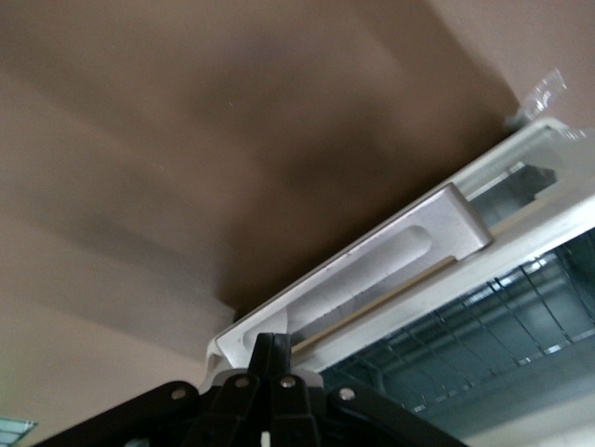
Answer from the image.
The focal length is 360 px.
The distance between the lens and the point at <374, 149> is 28.1cm.
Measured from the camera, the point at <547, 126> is 24.7cm away.
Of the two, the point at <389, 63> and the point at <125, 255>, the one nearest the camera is the point at <389, 63>.
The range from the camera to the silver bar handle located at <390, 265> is 22.1cm.
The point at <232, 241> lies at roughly 32.2cm from the camera.
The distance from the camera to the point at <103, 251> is 30.8cm.
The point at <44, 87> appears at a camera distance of 21.7cm.
